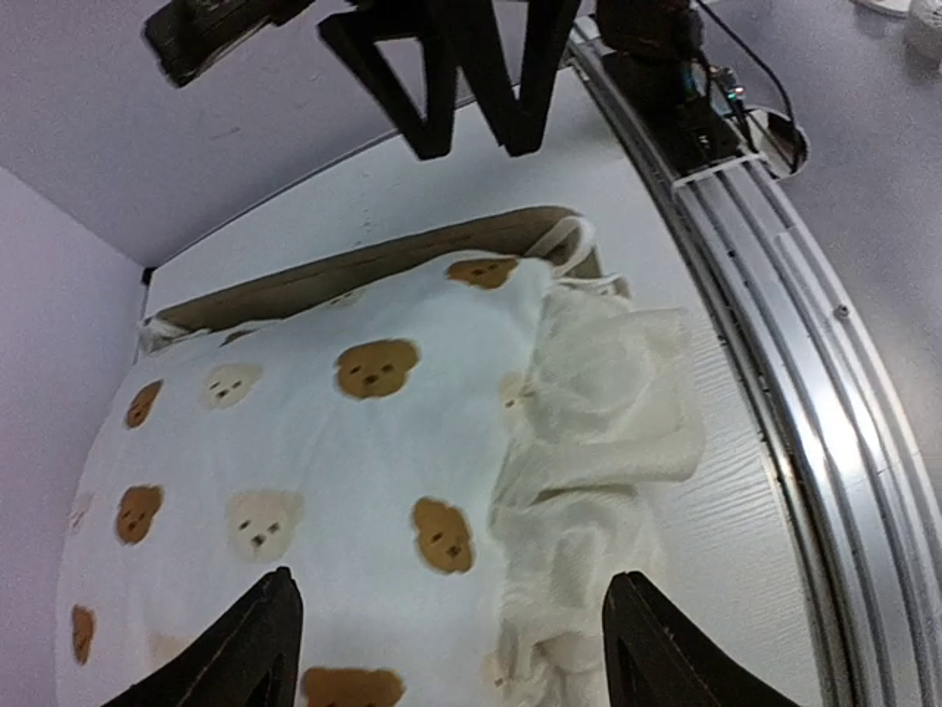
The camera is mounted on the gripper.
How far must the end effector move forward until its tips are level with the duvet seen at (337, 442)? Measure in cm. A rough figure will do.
10 centimeters
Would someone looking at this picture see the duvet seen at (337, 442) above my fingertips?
yes
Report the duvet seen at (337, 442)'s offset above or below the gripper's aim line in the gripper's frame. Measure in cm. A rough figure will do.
down 4 centimeters
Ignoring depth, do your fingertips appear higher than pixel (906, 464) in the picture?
no
